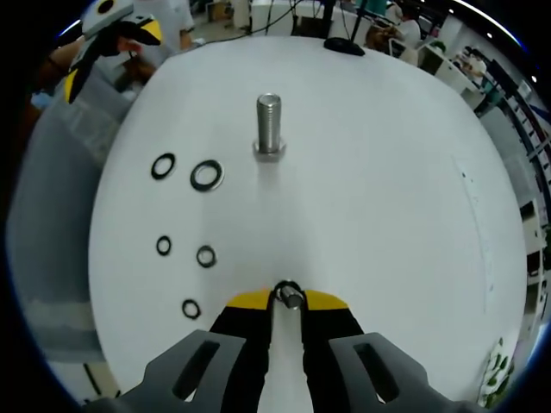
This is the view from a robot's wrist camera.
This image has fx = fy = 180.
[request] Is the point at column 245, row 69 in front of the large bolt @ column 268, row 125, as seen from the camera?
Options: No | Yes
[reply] No
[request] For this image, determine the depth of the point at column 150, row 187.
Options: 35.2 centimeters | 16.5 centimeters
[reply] 16.5 centimeters
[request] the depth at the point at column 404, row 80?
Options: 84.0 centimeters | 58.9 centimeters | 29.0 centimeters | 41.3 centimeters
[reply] 29.0 centimeters
